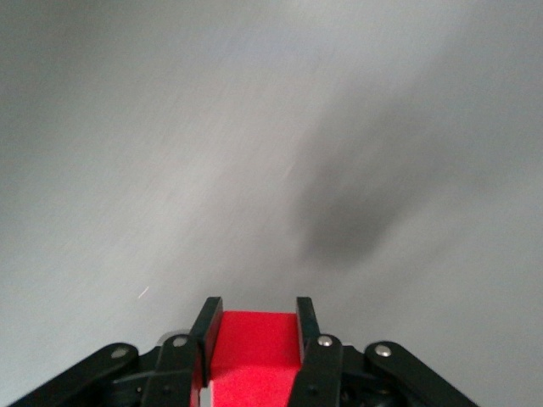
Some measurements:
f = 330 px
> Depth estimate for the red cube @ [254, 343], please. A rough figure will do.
It's 131 mm away.
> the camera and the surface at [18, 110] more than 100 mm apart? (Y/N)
Y.
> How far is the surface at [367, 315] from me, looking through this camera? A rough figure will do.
About 235 mm from the camera.
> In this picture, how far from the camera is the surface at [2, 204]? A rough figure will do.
Its depth is about 227 mm.
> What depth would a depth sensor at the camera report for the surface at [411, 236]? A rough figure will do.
216 mm.
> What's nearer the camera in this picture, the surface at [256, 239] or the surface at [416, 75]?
The surface at [416, 75] is the nearer one.
